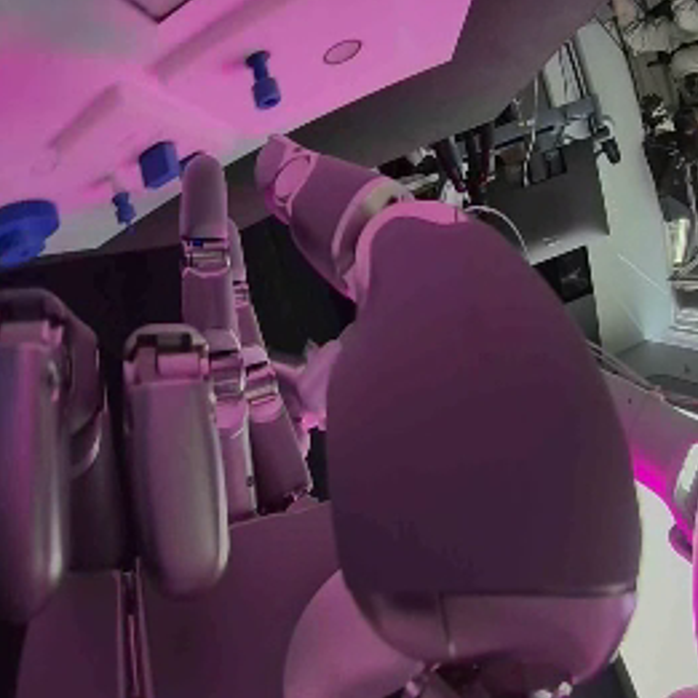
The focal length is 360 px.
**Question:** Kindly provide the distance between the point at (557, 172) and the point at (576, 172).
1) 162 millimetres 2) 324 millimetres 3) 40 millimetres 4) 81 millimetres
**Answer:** 4)

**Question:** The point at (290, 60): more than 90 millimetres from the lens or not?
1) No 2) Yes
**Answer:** 2)

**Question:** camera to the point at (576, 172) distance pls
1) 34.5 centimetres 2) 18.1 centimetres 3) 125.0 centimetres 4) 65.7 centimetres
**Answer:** 3)

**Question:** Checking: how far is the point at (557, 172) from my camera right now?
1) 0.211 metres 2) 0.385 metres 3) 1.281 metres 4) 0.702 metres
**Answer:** 3)

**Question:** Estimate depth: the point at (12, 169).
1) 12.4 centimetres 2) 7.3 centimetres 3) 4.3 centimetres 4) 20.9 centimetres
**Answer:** 1)

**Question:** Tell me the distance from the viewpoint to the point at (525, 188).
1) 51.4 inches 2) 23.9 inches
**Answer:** 1)

